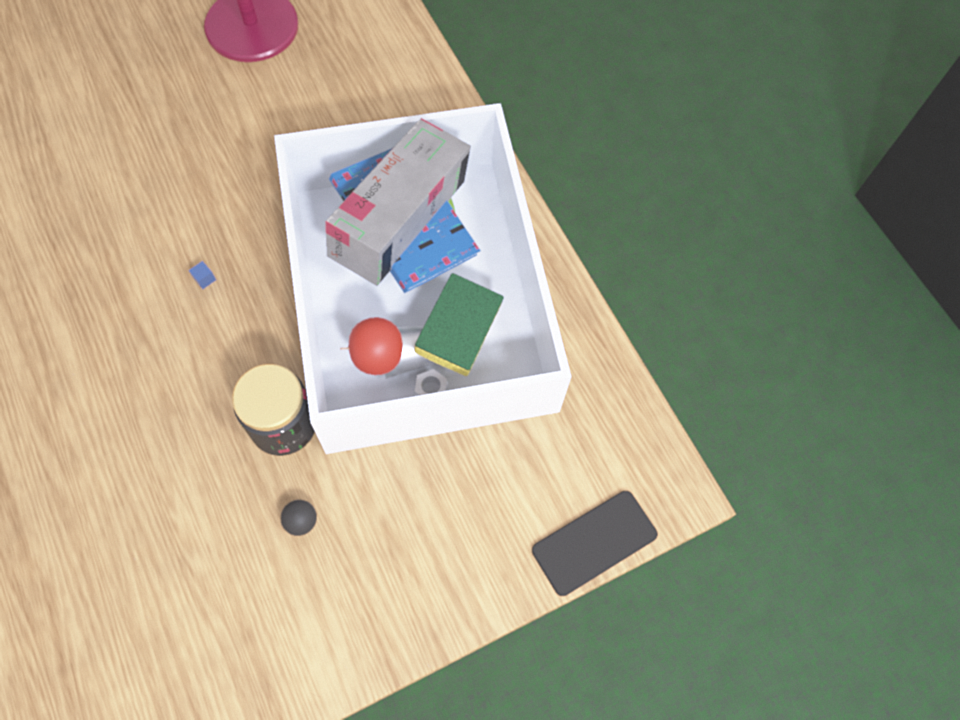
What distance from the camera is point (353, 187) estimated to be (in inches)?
41.82

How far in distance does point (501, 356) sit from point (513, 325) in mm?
48

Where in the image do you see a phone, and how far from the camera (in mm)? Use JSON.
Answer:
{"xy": [594, 543], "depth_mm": 1019}

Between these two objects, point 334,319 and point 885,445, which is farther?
point 885,445

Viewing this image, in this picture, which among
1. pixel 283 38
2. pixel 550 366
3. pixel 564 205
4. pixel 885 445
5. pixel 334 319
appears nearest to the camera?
pixel 550 366

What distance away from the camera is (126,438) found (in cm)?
106.4

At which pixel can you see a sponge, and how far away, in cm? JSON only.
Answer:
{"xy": [458, 324], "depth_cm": 104.9}

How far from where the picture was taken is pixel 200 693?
0.950m

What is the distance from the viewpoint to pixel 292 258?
40.73 inches

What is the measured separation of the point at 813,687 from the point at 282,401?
1.408 m

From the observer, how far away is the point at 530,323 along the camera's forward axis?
3.734ft

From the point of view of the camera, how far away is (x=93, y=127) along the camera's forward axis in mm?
1249

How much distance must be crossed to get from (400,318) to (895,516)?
1.405 metres

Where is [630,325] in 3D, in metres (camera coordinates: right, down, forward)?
(0.377, -0.086, 2.133)

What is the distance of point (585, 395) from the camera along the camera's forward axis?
3.618ft

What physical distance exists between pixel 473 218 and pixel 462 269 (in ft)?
0.274

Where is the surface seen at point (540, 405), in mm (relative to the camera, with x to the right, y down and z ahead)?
(75, 56, 1055)

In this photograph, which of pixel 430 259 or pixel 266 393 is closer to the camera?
pixel 266 393

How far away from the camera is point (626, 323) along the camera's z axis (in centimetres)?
213.4
